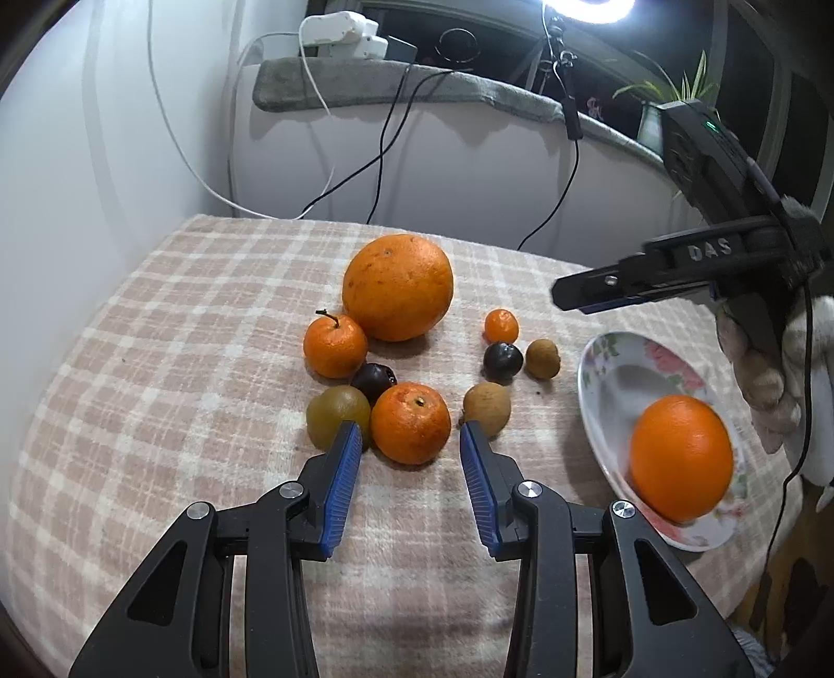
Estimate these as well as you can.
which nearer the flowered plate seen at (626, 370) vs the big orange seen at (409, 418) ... the big orange
